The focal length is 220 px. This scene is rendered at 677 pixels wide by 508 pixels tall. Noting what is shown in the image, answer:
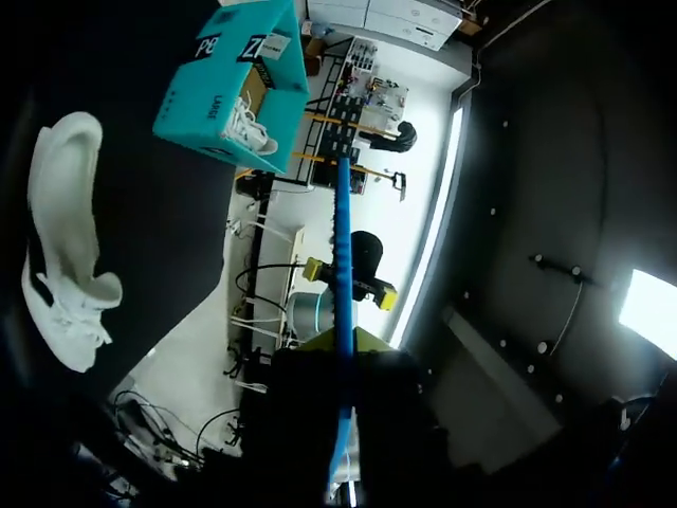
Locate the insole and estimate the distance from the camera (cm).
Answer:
[341,266], 9.1 cm

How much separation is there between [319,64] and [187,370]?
13.284ft

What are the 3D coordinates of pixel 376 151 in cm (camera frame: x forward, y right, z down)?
(298.4, 46.5, -139.4)

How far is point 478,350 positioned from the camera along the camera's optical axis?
2.12 meters

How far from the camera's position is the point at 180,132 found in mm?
227

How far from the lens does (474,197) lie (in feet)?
9.80

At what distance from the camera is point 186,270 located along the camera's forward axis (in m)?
0.45

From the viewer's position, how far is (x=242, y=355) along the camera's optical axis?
299.9 centimetres

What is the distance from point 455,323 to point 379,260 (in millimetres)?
3036

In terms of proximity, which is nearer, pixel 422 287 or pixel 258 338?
pixel 422 287

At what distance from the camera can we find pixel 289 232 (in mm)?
3158

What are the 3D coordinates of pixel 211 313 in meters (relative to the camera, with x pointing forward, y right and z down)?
(2.057, -1.456, 0.715)

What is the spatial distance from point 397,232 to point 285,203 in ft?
5.55

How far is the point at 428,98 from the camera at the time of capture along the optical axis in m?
2.92

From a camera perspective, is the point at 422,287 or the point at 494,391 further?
the point at 422,287

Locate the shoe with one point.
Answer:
(63,243)

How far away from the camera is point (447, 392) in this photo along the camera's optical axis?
272.0 cm

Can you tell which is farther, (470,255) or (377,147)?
(470,255)

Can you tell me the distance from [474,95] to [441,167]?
1.52 m
